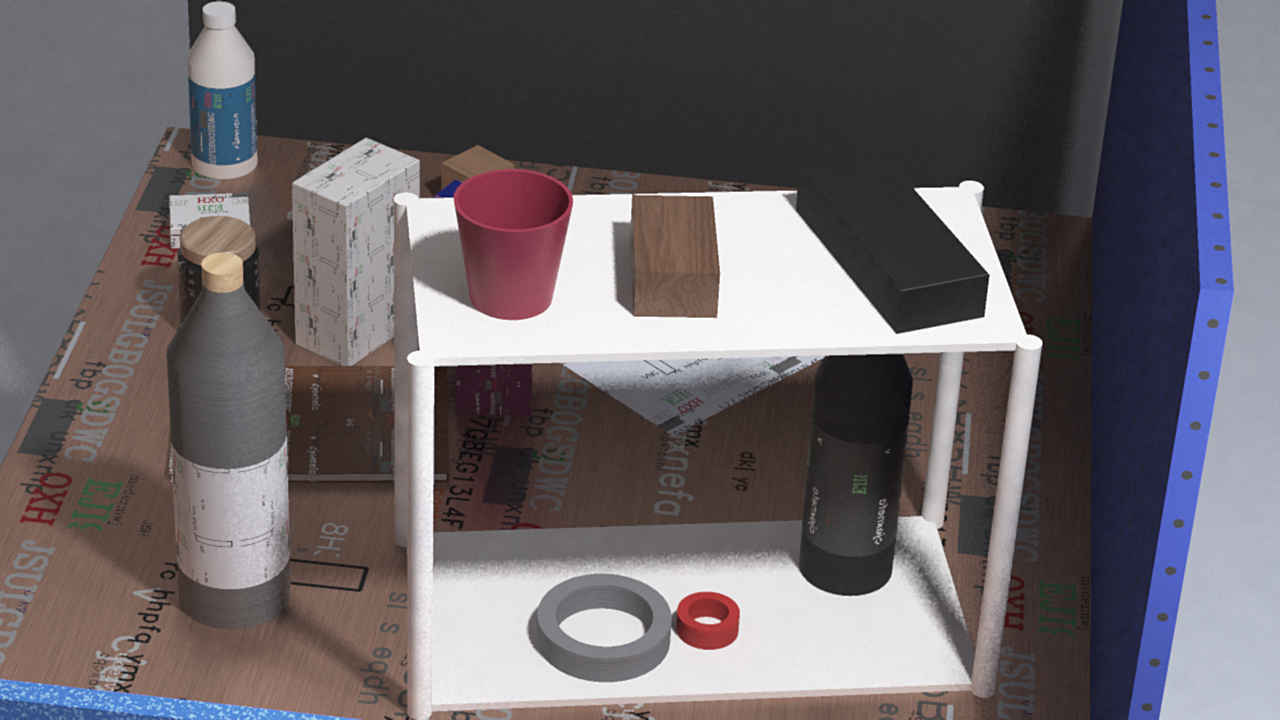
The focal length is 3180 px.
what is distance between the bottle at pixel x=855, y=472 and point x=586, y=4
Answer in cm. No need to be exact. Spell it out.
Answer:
eighty-three centimetres
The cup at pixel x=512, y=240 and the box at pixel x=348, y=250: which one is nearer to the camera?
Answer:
the cup
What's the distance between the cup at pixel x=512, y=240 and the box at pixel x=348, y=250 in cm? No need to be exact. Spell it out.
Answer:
fifty-two centimetres
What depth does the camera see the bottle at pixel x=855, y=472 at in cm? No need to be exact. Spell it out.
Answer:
two hundred forty-seven centimetres
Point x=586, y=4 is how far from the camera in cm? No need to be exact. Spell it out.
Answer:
three hundred fifteen centimetres
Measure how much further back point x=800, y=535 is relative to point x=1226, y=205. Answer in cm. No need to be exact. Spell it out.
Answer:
sixty-one centimetres
